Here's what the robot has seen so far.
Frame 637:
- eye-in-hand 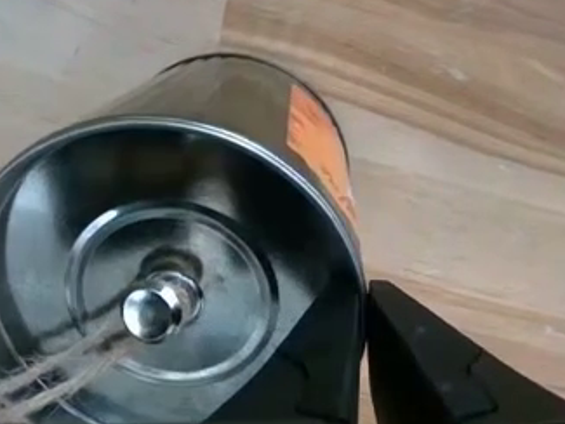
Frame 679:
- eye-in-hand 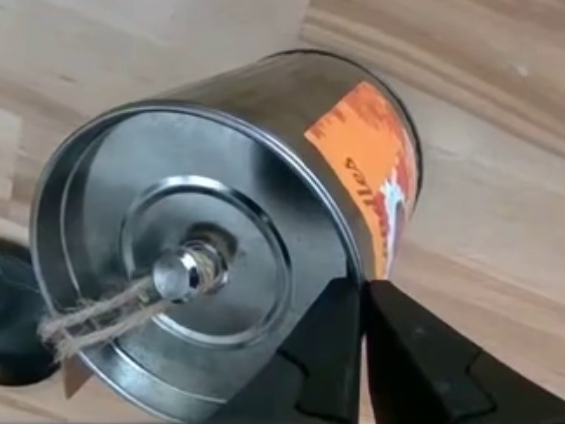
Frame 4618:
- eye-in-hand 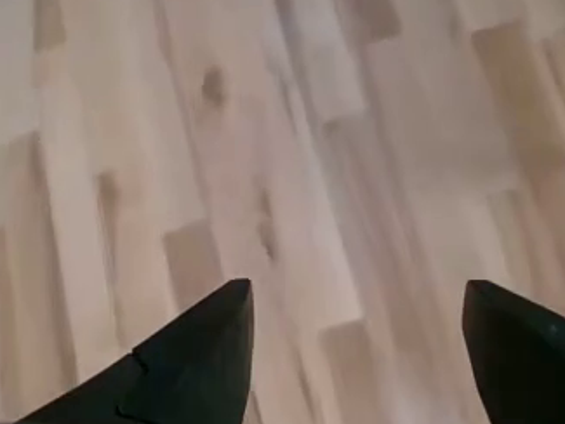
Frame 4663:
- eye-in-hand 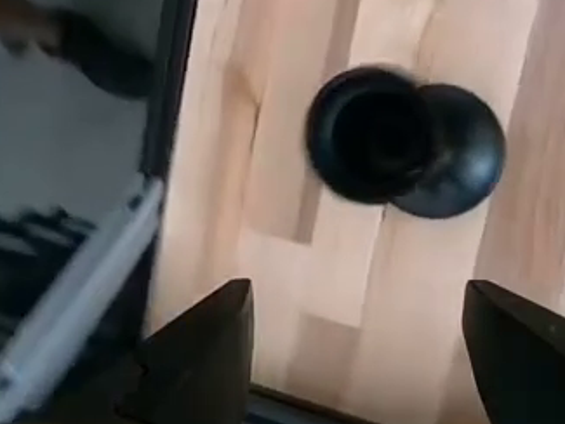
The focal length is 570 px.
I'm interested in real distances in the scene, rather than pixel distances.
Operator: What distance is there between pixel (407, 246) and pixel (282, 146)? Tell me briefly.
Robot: Approximately 89 mm.
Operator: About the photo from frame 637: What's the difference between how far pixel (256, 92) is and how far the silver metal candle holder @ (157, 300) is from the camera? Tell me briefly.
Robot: by 29 mm
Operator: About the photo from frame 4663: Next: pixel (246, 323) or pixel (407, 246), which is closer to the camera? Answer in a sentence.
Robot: Pixel (246, 323) is closer to the camera.
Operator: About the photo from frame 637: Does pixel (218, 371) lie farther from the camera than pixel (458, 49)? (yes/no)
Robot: No
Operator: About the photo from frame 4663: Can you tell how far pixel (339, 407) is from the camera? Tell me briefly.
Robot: Approximately 320 mm.
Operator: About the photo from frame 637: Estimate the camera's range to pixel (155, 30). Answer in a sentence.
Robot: The depth is 166 mm.
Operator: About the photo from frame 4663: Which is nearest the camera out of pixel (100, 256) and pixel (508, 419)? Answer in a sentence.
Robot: Pixel (508, 419) sits closer.
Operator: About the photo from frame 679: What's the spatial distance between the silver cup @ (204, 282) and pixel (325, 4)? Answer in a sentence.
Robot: It's about 110 mm.
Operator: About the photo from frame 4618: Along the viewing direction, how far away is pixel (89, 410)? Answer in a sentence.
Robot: It's 61 mm away.
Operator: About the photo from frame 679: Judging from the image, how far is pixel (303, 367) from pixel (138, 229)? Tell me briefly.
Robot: ~70 mm
